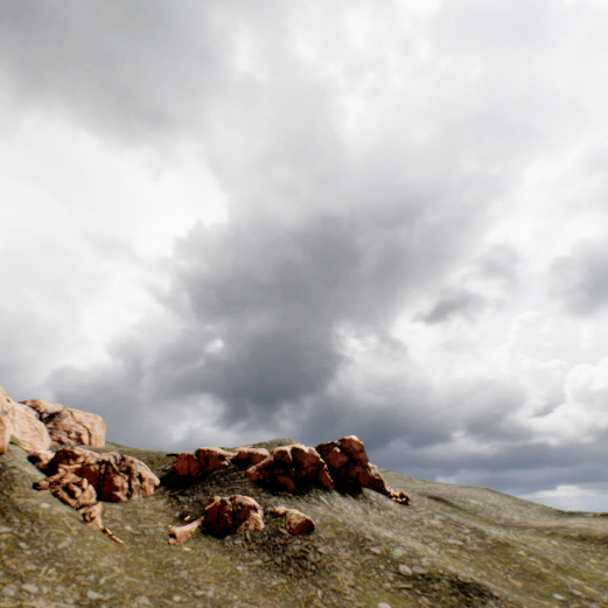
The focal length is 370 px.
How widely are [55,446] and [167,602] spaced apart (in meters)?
51.7

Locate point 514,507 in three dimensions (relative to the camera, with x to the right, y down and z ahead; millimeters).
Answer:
(42121, 41486, 73477)

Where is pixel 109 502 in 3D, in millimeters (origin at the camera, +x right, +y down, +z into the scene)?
(-22096, 22778, 39850)

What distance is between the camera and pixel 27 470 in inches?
1480

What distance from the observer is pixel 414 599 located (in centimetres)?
2975

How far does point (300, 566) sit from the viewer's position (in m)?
31.9

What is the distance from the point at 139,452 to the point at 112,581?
4047 cm

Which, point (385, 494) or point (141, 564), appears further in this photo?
point (385, 494)

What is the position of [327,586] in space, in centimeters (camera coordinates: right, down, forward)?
(194, 2395, 2962)

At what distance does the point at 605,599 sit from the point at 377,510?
23211 millimetres

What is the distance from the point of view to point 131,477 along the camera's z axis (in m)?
43.6

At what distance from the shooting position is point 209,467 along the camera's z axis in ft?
165

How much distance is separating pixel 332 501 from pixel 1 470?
36.1m

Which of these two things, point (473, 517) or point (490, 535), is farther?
point (473, 517)

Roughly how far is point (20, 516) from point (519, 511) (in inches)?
3199

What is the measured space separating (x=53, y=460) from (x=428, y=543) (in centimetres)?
4551

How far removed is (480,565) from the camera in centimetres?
3772

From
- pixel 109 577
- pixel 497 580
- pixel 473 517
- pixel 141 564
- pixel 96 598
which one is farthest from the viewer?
pixel 473 517

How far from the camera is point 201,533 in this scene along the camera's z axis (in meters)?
36.4

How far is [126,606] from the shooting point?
24041 millimetres

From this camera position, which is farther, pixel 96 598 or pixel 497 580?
pixel 497 580

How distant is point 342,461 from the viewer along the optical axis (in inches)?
2172

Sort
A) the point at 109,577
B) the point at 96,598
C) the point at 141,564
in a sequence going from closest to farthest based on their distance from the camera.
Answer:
the point at 96,598 → the point at 109,577 → the point at 141,564
